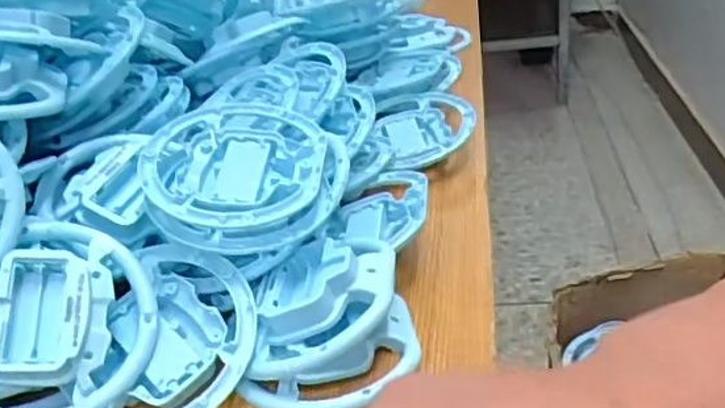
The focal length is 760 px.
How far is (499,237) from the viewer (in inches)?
72.76

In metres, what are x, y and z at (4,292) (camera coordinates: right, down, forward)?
(-0.169, 0.042, 0.358)

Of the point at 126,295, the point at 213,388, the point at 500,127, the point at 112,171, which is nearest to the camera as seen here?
the point at 213,388

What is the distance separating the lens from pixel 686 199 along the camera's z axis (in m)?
1.844

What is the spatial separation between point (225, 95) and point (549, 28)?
1.798 m

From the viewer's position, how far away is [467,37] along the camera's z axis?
0.821m

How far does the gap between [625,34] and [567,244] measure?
114.0 cm

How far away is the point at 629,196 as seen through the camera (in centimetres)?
187.1

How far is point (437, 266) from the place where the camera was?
468 mm

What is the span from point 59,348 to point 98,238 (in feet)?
0.217

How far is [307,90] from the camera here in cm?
56.2

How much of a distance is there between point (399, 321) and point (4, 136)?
252 mm

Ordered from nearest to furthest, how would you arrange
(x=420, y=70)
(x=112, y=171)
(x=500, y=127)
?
(x=112, y=171) → (x=420, y=70) → (x=500, y=127)

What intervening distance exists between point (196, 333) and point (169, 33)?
294 mm

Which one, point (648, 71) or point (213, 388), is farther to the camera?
point (648, 71)

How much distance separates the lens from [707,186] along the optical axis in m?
1.899

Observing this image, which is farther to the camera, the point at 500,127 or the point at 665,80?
the point at 665,80

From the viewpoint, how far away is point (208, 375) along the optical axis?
0.375m

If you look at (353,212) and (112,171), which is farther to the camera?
(353,212)

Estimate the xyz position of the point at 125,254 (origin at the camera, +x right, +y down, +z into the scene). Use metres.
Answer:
(-0.124, 0.027, 0.396)

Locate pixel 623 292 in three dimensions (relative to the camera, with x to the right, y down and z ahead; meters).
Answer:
(0.337, 0.115, 0.978)

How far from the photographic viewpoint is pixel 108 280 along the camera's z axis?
38.1cm

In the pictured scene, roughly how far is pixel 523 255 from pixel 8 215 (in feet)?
4.954
